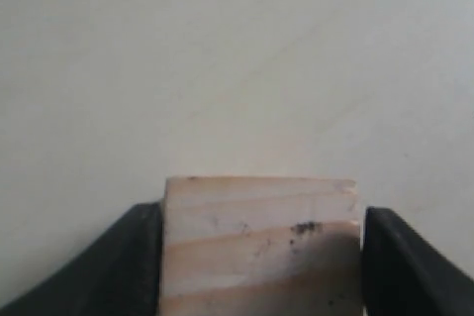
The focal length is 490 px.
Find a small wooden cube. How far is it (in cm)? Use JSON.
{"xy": [261, 268], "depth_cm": 10.4}
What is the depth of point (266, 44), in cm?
18.3
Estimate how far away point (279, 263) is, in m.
0.106
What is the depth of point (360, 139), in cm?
18.0
